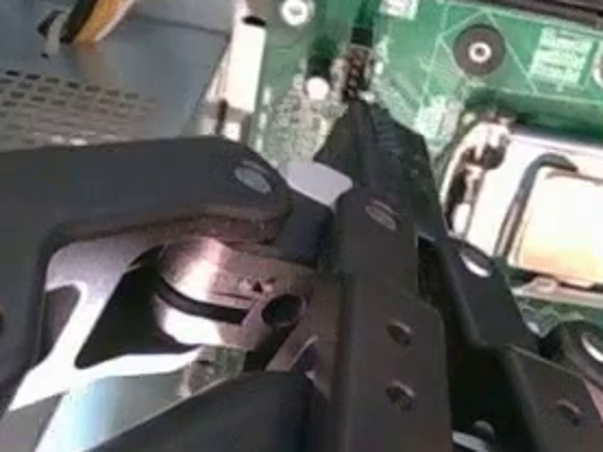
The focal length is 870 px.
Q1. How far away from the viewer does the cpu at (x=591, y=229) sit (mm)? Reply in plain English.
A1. The cpu at (x=591, y=229) lies at roughly 214 millimetres from the camera.

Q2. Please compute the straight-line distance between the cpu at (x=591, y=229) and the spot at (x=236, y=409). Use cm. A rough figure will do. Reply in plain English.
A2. The cpu at (x=591, y=229) and the spot at (x=236, y=409) sit about 15 centimetres from each other.

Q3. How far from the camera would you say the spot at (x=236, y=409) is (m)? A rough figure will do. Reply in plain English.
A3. Relative to the camera, the spot at (x=236, y=409) sits at a depth of 0.08 metres.

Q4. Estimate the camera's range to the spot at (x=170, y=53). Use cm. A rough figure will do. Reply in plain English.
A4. The range from the camera to the spot at (x=170, y=53) is 20 centimetres.

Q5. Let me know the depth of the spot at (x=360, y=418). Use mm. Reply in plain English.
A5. Relative to the camera, the spot at (x=360, y=418) sits at a depth of 80 millimetres.

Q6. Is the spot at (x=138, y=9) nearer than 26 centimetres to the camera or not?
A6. Yes

